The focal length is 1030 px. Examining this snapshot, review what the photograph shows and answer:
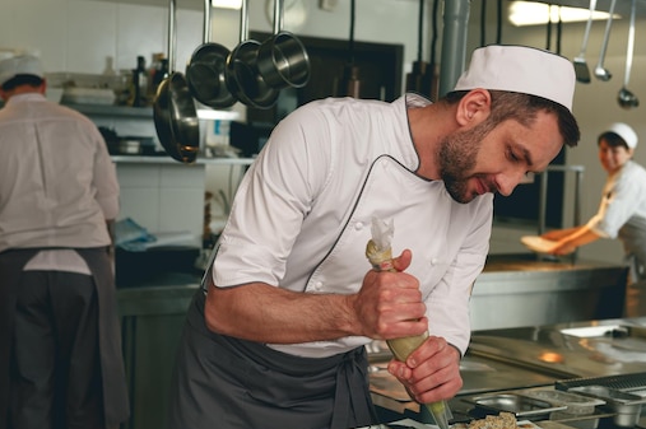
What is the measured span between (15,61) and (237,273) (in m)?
2.62

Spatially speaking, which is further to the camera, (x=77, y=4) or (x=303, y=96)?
(x=303, y=96)

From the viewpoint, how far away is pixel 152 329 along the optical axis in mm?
4509

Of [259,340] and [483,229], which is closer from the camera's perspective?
[259,340]

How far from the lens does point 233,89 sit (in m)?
3.52

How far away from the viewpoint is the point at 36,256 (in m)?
4.04

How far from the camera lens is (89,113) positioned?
5.10 meters

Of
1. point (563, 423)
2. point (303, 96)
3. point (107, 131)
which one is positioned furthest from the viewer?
point (303, 96)

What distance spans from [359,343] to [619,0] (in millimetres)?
1609

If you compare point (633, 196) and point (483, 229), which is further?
point (633, 196)

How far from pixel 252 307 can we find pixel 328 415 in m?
0.49

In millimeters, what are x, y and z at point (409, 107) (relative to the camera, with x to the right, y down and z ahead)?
(179, -221, 2135)

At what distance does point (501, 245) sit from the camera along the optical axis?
7.59 meters

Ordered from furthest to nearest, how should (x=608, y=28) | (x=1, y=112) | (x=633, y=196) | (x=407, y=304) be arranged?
(x=633, y=196) → (x=1, y=112) → (x=608, y=28) → (x=407, y=304)

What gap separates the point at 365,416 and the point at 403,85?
5.85 m

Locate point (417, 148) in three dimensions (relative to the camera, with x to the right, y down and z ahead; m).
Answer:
(0.19, -0.13, 2.09)

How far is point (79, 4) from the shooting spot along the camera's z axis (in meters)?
5.18

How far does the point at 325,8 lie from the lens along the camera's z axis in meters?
7.36

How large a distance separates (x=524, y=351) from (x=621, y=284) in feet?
10.4

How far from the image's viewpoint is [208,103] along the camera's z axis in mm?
3630

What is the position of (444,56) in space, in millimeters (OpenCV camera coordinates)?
(264, -345, 2254)

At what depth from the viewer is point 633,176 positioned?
231 inches

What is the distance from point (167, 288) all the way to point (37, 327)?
2.06ft
